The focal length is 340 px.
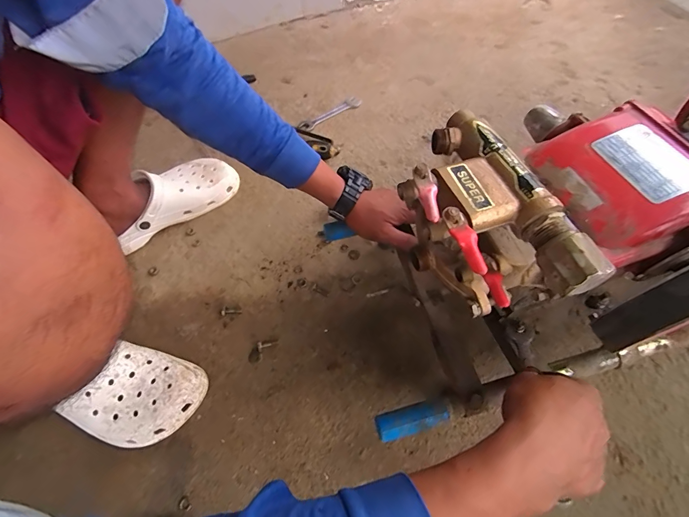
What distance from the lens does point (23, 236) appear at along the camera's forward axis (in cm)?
10.9

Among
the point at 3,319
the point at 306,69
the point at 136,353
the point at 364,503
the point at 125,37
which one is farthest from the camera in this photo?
the point at 306,69

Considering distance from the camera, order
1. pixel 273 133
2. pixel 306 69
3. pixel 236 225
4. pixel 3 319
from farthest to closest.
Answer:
pixel 306 69, pixel 236 225, pixel 273 133, pixel 3 319

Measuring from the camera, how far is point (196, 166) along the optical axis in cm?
62.4

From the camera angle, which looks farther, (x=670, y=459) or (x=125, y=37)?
(x=670, y=459)

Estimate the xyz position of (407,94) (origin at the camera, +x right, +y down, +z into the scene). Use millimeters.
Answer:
(142, -366, 763)

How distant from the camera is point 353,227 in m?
0.465

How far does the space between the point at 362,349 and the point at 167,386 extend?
0.839 feet

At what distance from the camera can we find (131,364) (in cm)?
43.5

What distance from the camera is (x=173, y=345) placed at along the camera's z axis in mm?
499

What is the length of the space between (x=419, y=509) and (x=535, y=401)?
116 millimetres

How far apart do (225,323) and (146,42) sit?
362 mm

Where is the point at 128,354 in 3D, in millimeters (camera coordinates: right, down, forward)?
(-279, 125, 441)

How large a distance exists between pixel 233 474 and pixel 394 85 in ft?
2.608

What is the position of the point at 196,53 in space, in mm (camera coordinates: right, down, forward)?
(-147, -202, 337)

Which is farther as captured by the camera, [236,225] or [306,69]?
[306,69]

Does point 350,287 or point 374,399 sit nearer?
point 374,399

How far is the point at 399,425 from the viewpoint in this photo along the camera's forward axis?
0.364 m

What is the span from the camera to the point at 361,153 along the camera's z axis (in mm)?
679

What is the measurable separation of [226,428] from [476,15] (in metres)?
1.122

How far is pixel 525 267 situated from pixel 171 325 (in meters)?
0.482

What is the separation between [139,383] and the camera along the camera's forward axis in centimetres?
42.8

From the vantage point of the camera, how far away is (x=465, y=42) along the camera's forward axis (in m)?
0.870
